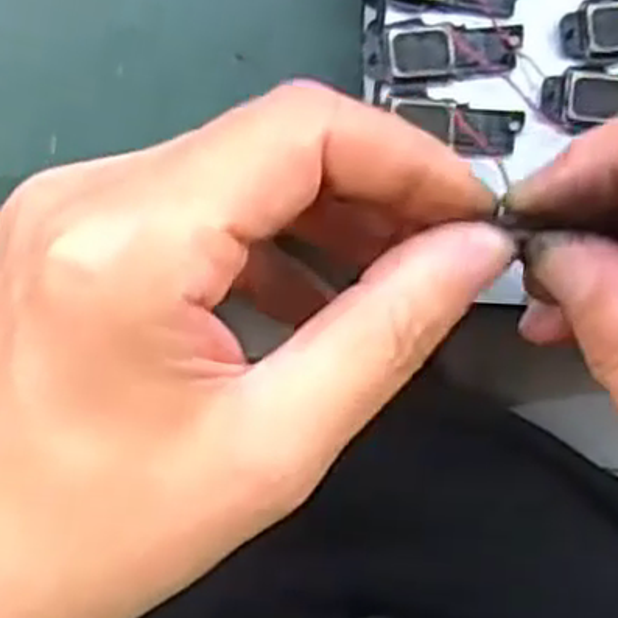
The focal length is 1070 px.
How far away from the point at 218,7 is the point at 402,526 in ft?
0.586

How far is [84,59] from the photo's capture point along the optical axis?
30.7 cm

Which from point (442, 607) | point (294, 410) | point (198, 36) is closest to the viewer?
point (294, 410)

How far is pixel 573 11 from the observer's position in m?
0.271

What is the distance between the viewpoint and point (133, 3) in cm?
30.7

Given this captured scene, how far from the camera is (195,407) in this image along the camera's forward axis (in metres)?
0.184

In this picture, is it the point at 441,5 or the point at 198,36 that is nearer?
the point at 441,5

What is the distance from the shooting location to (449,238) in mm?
197

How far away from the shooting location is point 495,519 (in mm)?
361

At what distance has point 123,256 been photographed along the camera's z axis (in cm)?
16.9

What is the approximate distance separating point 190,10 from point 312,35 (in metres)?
0.035

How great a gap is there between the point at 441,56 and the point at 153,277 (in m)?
0.129

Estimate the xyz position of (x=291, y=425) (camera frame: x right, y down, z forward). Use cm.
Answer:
(-0.3, 2.0, 18.8)

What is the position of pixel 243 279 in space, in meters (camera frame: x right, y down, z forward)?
(-0.014, -0.006, 0.231)

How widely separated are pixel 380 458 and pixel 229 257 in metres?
0.195

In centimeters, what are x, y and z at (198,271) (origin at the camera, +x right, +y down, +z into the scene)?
(-1.8, -0.6, 17.3)

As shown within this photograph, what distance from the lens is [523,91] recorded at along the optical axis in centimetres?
27.1

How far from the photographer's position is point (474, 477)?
0.364 metres

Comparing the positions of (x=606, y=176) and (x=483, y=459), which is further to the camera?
(x=483, y=459)

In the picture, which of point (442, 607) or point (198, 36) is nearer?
point (198, 36)

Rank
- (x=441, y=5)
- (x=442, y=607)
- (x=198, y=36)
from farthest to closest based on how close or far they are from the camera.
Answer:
1. (x=442, y=607)
2. (x=198, y=36)
3. (x=441, y=5)

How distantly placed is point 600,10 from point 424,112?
5.2 centimetres
